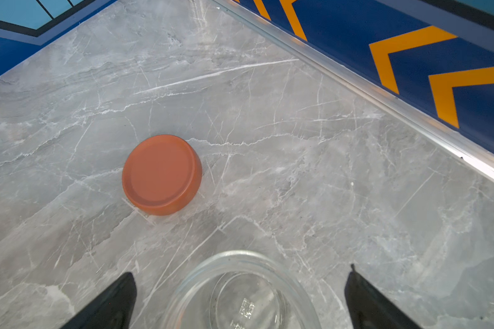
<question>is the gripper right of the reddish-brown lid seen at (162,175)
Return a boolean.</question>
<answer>true</answer>
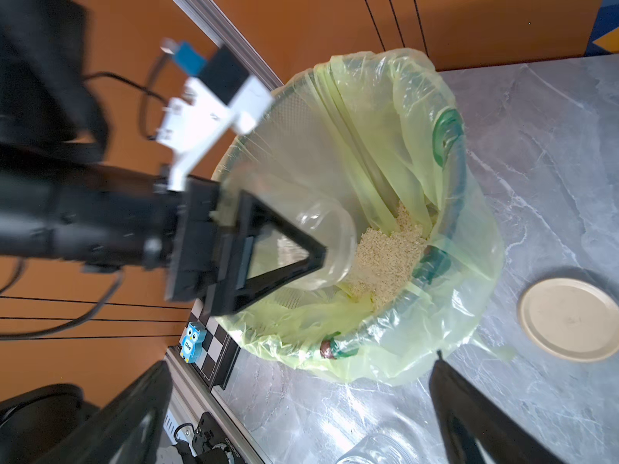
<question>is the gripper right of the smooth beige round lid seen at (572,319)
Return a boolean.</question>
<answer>false</answer>
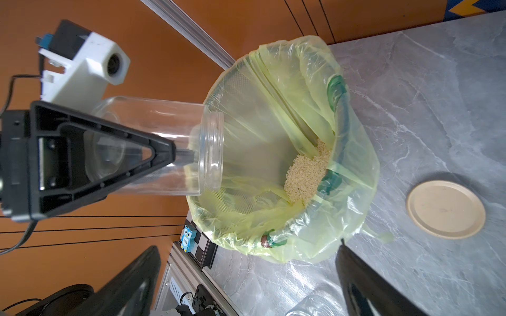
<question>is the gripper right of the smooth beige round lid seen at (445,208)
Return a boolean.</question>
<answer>false</answer>
